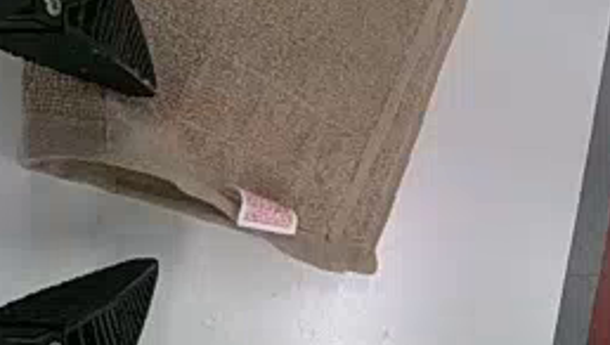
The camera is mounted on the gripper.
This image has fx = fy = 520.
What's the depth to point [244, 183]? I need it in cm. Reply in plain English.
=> The depth is 21.9 centimetres.
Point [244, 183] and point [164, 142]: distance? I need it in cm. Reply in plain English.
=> The distance is about 4.0 centimetres.
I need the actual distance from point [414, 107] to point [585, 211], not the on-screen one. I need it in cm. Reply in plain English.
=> Just about 171.1 centimetres.
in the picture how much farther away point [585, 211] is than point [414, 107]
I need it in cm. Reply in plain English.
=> 143.9 centimetres.
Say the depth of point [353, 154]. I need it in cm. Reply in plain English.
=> Estimated at 24.5 centimetres.
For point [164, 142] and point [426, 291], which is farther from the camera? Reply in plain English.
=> Looks like point [426, 291].
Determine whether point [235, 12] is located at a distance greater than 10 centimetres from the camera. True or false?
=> true
